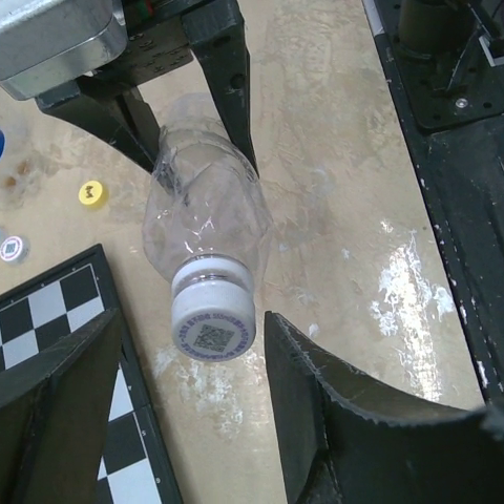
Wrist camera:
**Question:** If the yellow cap at [93, 194] is going to bump into the white cap at [214, 309] by moving sideways, it has to move which way in the picture, right or left?
[1] right [2] left
**Answer:** [1]

**Question:** Which way must the camera pan, right or left, for the yellow cap at [93, 194] to leave the frame without ever passing the middle?
[1] left [2] right
**Answer:** [2]

**Question:** If this photo were flipped top-to-bottom, on which side of centre would the chessboard at [19, 324] be: right or left?
[1] right [2] left
**Answer:** [2]

**Question:** In pixel coordinates with the origin at the top-left and y increasing downward, which has the smaller y value: the yellow cap at [93, 194] or the white cap at [214, 309]?
[1] the white cap [2] the yellow cap
**Answer:** [2]

**Question:** Is the chessboard at [19, 324] neither right of the centre nor in the exact middle of the photo?
[1] no [2] yes
**Answer:** [2]

